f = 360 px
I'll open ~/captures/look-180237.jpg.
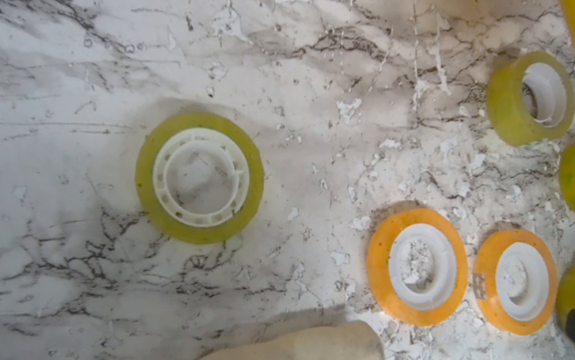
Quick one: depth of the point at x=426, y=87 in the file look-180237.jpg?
20.6 cm.
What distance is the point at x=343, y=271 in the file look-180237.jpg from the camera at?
17.1 cm.
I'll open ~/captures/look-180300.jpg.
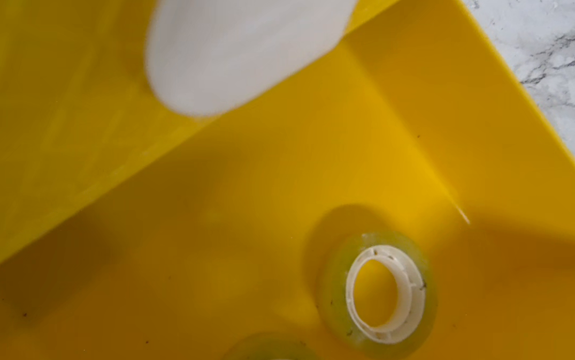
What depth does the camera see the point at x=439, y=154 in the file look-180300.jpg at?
20.8 cm.
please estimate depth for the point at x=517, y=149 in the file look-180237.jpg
22.2 cm.
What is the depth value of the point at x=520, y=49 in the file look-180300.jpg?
32.0 cm.
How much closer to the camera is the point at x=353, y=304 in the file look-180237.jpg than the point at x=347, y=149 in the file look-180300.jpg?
4.0 cm.
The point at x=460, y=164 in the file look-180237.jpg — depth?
20.5 cm.
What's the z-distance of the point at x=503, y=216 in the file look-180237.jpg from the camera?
21.0 cm.
